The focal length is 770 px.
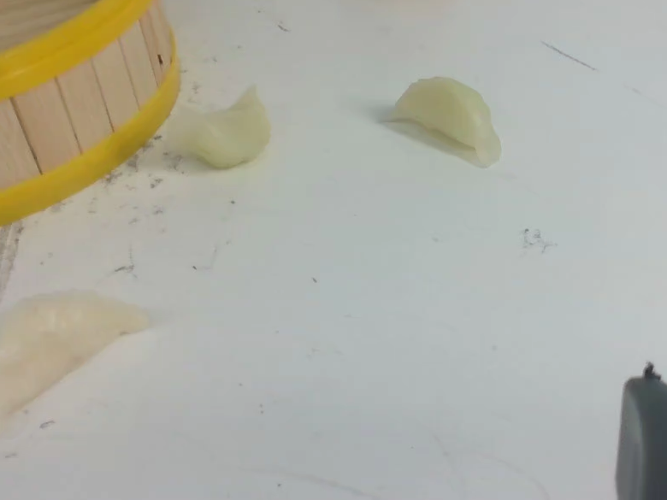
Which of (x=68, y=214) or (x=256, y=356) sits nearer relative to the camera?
(x=256, y=356)

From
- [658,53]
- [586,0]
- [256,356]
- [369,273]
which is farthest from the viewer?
[586,0]

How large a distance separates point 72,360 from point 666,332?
0.20 m

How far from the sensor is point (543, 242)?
0.983 ft

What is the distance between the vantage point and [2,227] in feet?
1.11

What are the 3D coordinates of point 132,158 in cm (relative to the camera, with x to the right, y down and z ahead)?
(-9.0, -4.2, 36.7)

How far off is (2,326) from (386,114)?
0.19 m

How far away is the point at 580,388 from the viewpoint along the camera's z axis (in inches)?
9.75

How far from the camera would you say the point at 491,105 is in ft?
1.23

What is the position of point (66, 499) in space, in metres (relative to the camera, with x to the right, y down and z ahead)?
(-0.078, 0.074, 0.242)

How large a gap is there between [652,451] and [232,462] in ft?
0.58

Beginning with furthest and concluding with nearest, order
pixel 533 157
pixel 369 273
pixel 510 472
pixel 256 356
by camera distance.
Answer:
pixel 533 157, pixel 369 273, pixel 256 356, pixel 510 472

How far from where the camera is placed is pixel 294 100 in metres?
0.39

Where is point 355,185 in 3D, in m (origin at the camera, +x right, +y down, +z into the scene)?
(0.009, -0.028, 0.337)

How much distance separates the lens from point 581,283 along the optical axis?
0.28 metres

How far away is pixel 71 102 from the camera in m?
0.33

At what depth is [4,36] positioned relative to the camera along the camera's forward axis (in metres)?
0.40

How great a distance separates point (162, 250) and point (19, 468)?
0.10 metres

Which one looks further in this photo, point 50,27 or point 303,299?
point 50,27

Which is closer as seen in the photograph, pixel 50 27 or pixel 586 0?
pixel 50 27

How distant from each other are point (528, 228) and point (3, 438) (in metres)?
0.20

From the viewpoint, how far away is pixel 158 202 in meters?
0.34

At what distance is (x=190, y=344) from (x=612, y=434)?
0.481ft
